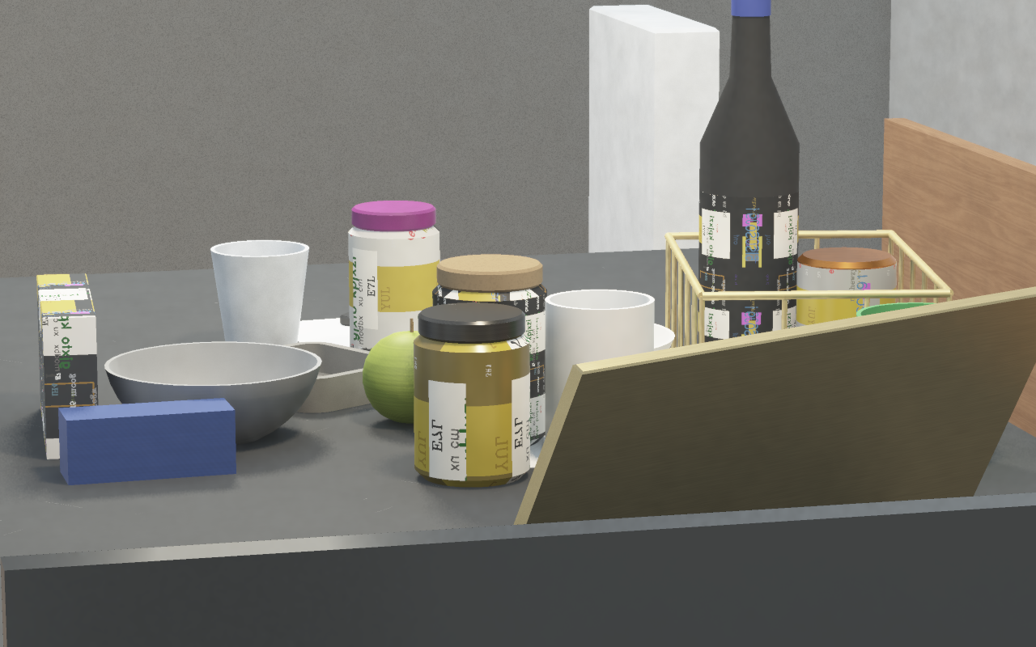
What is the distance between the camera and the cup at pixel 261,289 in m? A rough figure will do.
2.5
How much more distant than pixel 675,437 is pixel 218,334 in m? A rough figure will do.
1.0
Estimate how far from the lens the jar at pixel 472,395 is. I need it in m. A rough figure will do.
2.1
